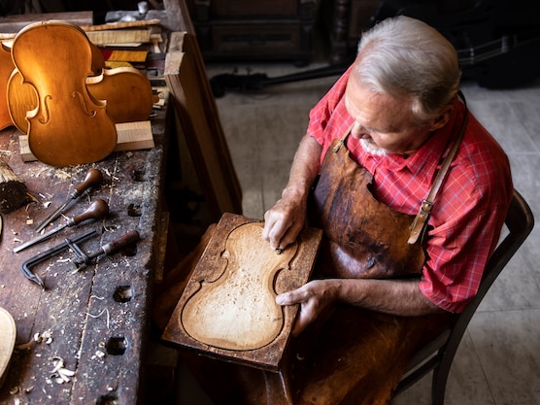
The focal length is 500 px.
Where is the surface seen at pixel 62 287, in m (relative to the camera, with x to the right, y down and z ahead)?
(-0.52, 0.22, 1.28)

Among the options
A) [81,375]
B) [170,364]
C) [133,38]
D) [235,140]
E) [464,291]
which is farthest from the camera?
[235,140]

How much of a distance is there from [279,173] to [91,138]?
162 centimetres

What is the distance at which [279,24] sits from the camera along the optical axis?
140 inches

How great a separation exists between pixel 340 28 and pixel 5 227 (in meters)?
2.88

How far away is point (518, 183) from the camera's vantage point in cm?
295

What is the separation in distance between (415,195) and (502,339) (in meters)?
1.32

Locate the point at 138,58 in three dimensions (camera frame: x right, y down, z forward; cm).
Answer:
(-50, -55, 192)

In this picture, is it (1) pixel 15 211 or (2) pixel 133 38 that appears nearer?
(1) pixel 15 211

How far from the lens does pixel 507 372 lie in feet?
7.18

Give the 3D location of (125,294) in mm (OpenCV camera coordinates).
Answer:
(-365, 234, 1284)

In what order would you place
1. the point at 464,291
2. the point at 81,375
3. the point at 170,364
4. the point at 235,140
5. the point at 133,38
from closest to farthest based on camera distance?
the point at 81,375, the point at 464,291, the point at 170,364, the point at 133,38, the point at 235,140

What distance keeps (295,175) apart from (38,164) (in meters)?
0.81

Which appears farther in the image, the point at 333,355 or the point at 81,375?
the point at 333,355

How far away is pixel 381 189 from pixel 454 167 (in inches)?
8.9

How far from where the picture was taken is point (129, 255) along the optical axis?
1.36 meters

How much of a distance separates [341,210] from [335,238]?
0.10 m

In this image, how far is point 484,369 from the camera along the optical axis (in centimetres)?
220

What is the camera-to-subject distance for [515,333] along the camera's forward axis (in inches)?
90.9

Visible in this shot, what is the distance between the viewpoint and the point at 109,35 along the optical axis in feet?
6.48

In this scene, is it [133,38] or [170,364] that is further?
[133,38]

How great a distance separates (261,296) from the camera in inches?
51.6

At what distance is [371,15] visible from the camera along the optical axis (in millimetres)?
3585
